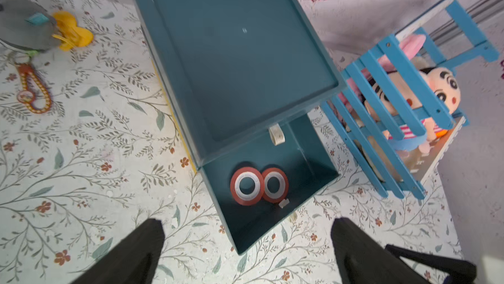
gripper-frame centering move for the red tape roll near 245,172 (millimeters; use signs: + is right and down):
(-12, 140)
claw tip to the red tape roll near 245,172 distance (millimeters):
244
